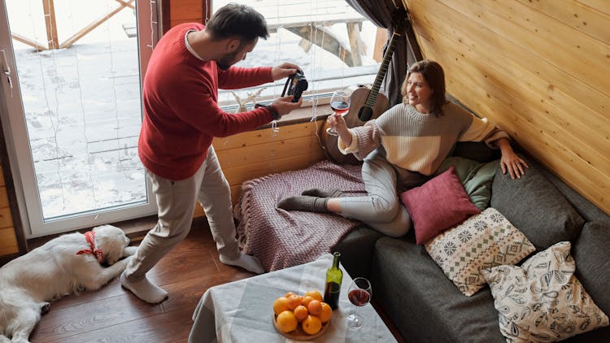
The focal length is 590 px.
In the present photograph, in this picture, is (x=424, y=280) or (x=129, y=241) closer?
(x=424, y=280)

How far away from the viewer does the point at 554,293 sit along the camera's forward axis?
234cm

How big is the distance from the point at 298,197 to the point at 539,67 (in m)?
1.39

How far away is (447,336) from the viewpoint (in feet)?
7.98

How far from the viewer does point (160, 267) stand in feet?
10.2

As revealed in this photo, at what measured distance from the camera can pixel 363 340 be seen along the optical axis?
214 centimetres

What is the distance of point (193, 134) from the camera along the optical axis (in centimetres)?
246

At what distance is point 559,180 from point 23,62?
2.52 metres

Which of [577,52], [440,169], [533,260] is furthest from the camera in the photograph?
[440,169]

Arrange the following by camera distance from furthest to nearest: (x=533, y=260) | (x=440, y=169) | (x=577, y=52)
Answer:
(x=440, y=169) → (x=533, y=260) → (x=577, y=52)

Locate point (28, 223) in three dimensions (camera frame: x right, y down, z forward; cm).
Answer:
(-146, 27, 311)

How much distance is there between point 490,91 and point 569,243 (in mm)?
794

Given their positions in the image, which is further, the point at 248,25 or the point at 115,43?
the point at 115,43

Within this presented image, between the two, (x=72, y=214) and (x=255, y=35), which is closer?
(x=255, y=35)

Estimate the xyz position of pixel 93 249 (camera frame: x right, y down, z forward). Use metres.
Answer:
(-1.04, 0.39, 2.90)

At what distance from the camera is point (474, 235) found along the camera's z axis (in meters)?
2.67

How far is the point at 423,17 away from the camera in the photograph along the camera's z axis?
9.62ft

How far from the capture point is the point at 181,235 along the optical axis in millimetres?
2742

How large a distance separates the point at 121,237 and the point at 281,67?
3.93 ft

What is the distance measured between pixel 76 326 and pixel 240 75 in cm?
138

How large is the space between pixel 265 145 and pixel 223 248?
26.1 inches

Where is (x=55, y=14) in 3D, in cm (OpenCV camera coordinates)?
(-111, -70, 262)

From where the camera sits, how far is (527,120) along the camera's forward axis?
8.75 ft
